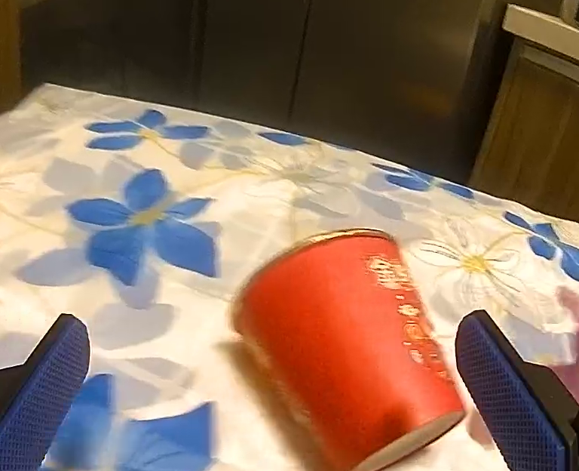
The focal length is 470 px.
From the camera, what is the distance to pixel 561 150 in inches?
29.71

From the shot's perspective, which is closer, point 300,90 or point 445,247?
point 445,247

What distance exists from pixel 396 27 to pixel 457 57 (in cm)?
12.8

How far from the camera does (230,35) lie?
3.427 ft

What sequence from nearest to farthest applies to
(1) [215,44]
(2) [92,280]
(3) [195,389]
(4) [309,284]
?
(4) [309,284]
(3) [195,389]
(2) [92,280]
(1) [215,44]

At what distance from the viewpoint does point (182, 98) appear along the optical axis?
1267mm

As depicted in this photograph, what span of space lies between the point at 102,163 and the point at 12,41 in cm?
75.8

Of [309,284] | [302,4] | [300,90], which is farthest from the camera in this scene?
[300,90]

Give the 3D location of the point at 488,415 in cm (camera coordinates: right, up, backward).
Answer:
(4.5, -4.2, -9.4)

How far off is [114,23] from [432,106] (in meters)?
0.810

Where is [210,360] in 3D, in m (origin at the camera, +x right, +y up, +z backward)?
(-0.035, -0.056, -0.201)

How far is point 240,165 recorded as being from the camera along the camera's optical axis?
0.354m

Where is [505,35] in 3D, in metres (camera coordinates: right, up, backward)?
(0.405, 0.359, -0.739)

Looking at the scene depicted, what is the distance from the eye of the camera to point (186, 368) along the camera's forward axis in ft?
0.637

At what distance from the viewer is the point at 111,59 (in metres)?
1.095

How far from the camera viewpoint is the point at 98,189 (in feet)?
0.947

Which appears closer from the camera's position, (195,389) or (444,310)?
(195,389)

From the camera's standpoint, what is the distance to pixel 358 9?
790 mm

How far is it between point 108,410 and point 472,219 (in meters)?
0.290

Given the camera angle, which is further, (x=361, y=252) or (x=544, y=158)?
(x=544, y=158)

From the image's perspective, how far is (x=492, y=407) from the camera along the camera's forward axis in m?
0.092

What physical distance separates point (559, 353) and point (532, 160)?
678mm

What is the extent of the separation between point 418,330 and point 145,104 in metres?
0.367
